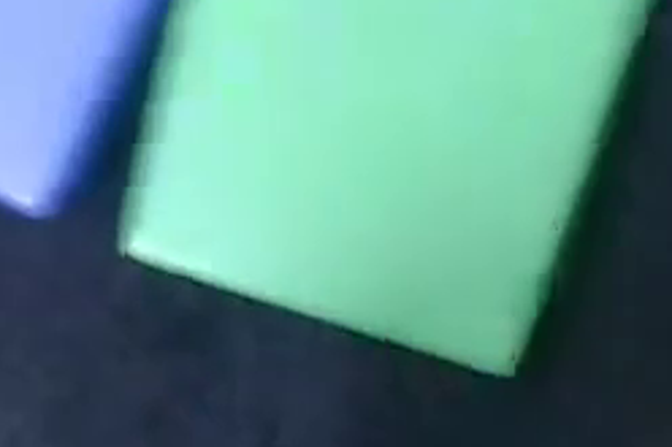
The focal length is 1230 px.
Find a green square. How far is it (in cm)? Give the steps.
Position in the image: (383, 88)
Opposite edges: (163, 40), (585, 181)
Apparent size = sqrt((585 - 163)**2 + (181 - 40)**2) = 445 px
Actual size ~ 3.6 cm
Distance from the camera = focal length * actual size / apparent size = 1230 * 3.6 / 445 = 10.0 cm
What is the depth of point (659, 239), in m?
0.113
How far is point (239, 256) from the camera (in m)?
0.104
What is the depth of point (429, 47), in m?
0.099
